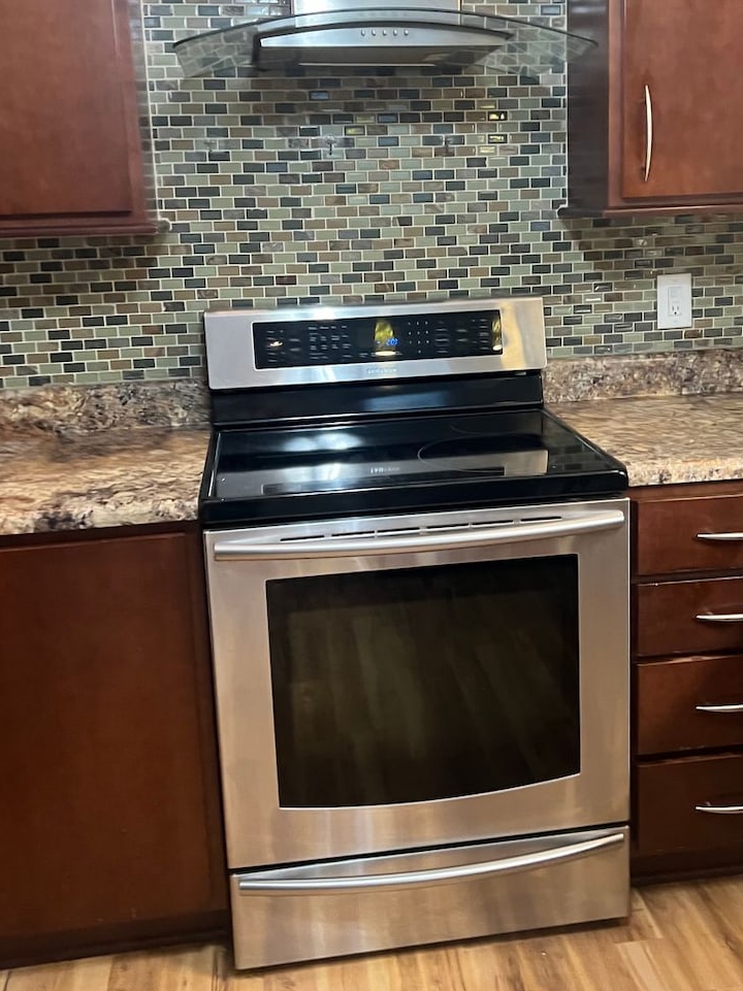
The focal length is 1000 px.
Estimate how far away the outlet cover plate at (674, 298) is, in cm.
227.5
